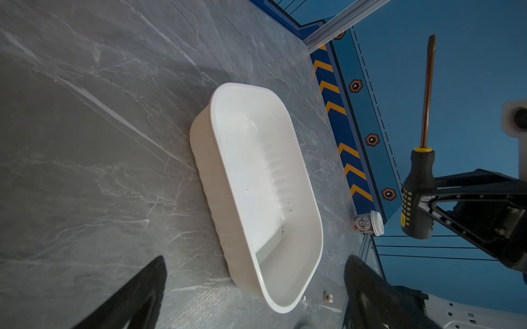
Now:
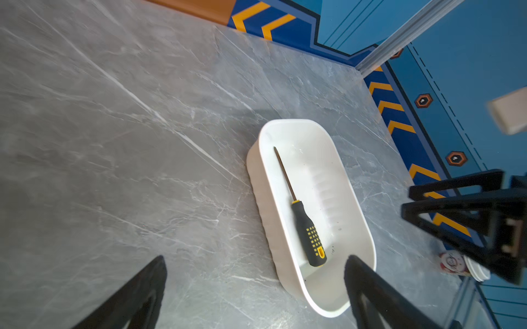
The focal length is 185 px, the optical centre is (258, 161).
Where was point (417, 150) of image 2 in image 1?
[346, 131]
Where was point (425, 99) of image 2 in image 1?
[357, 85]
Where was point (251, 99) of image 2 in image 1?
[194, 50]
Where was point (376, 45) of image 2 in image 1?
[324, 21]
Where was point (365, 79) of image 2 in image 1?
[311, 55]
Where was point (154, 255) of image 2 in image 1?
[24, 299]
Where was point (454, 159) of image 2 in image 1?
[371, 140]
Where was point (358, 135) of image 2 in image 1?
[305, 112]
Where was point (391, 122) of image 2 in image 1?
[328, 102]
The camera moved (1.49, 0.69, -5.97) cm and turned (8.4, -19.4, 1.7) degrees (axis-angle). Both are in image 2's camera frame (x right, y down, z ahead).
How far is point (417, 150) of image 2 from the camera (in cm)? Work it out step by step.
Match in image 1: (346, 131)
Lens distortion: small
Corrected for the turn = (346, 131) rotated by (-8.4, 19.4, -1.7) degrees = (438, 150)
Disparity in x = 438 − 417 = 21 px
Pixels from centre = 438 − 258 = 180 px
Depth = (focal length × move right − pixels from centre × move ahead) ÷ disparity = (185 × 1.49 − 180 × (-5.97)) ÷ 21 = (275.65 − (-1074.6)) ÷ 21 = 1350.25 ÷ 21 = 64.3 cm
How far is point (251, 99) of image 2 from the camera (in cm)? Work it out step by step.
Match in image 1: (194, 50)
Lens distortion: small, but non-square pixels can throw off triangulation
Estimated depth ≈ 36.4 cm
